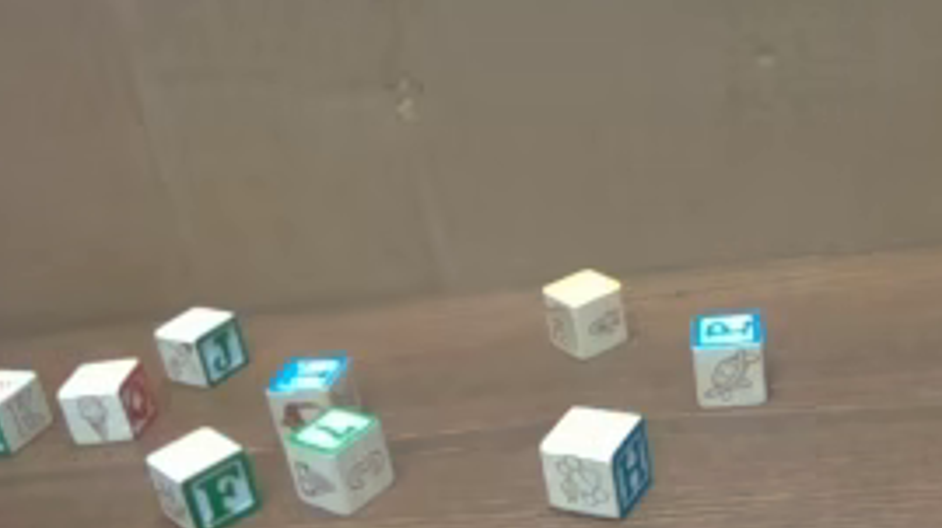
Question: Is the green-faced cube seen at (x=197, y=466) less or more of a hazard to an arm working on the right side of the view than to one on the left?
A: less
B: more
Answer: A: less

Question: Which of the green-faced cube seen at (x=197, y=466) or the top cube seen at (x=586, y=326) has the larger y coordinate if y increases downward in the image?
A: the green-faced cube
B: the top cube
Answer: A: the green-faced cube

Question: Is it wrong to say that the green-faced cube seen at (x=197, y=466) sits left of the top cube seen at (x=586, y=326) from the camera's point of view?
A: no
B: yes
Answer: A: no

